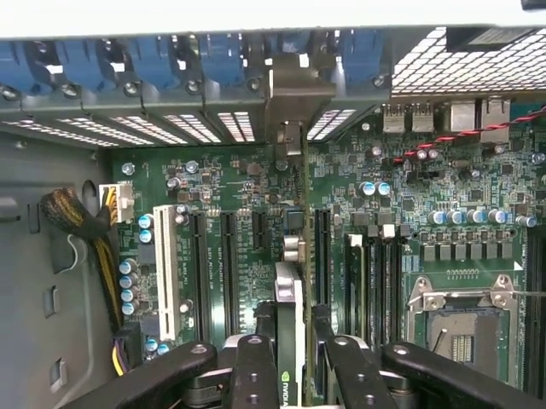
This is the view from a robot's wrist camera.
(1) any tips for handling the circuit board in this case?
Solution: avoid static, don't scrape the components
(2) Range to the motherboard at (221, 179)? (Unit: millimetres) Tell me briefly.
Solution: About 218 millimeters.
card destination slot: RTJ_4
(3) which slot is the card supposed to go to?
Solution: the card should go to slot RTJ_4.
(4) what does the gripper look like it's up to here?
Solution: it seems to be installing or removing a card in a computer.
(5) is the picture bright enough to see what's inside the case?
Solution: yes, it's well lit and the parts on the board are easy to see.
